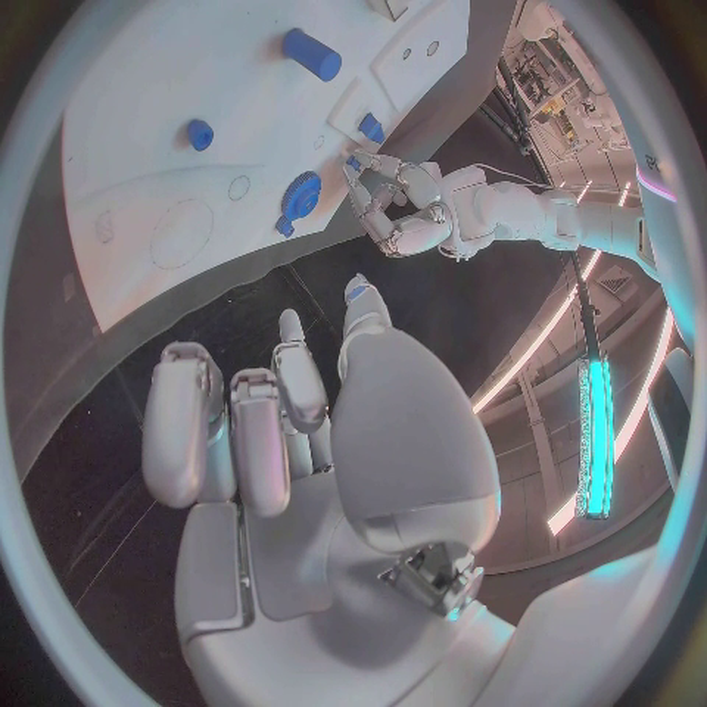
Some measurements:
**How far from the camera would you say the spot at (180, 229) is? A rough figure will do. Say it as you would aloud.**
five inches

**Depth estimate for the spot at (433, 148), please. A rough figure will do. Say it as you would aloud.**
eighteen inches

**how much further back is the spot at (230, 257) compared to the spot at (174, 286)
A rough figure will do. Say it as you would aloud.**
two inches

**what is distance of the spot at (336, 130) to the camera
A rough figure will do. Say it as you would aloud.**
seven inches

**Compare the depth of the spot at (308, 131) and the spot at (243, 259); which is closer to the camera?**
the spot at (308, 131)

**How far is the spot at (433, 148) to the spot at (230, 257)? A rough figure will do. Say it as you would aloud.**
twenty-five inches

